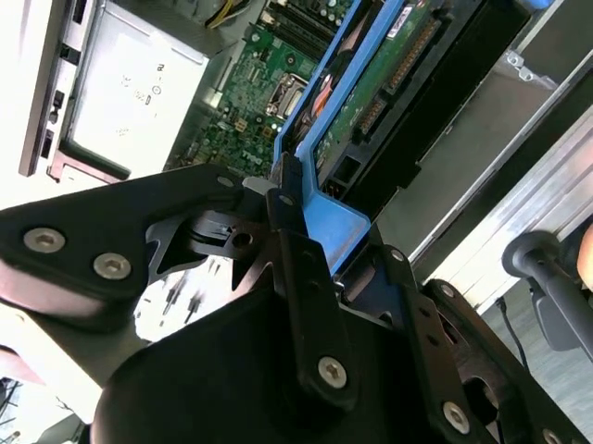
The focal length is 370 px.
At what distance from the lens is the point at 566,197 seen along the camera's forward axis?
1.630 ft

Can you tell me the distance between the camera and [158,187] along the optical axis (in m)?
0.096

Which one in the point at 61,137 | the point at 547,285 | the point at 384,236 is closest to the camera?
the point at 61,137

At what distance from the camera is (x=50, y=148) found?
29.1 cm

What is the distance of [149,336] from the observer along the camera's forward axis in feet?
2.074

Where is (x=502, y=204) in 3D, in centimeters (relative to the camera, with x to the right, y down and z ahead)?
(28.5, -1.9, 50.2)

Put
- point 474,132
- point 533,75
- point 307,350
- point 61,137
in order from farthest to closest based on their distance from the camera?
point 474,132
point 61,137
point 533,75
point 307,350

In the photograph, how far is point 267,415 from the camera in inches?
2.40

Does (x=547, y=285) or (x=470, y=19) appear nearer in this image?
(x=470, y=19)

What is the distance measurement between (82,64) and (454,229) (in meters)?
0.323

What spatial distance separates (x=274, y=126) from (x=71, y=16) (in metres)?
0.223

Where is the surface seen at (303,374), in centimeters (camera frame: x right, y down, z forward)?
(0.1, 2.7, 6.3)

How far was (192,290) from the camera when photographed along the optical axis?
572mm

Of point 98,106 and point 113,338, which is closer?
point 113,338

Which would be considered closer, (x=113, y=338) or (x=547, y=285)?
(x=113, y=338)

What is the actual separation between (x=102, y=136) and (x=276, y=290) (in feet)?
0.891

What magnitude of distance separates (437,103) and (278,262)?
0.080 m

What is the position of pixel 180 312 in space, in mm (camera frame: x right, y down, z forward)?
(-185, 149, 587)

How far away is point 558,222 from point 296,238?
1.846 ft

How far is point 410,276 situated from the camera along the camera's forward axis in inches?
4.73

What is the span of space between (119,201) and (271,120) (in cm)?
36.1

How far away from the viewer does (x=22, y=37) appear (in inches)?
9.72

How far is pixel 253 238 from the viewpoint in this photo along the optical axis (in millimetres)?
111
